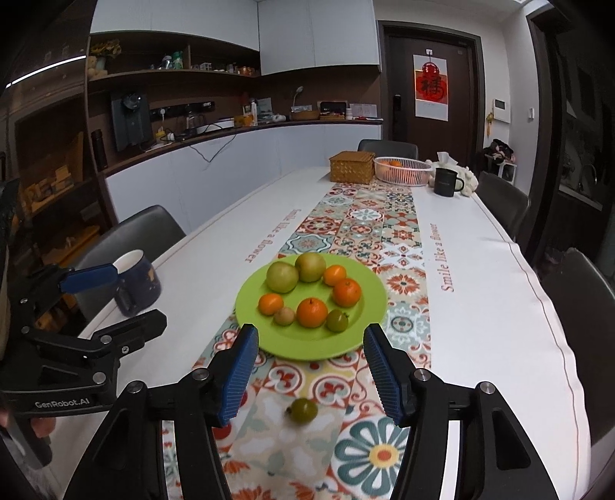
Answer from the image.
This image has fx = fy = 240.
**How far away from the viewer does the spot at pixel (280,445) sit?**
7.2 inches.

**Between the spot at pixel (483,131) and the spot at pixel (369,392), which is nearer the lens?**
The spot at pixel (369,392).

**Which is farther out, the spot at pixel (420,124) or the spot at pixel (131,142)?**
The spot at pixel (420,124).

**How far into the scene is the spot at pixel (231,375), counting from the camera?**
3.1 inches.

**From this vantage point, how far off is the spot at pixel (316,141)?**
70.9 inches.

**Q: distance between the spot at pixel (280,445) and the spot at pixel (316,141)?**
79.6 inches.

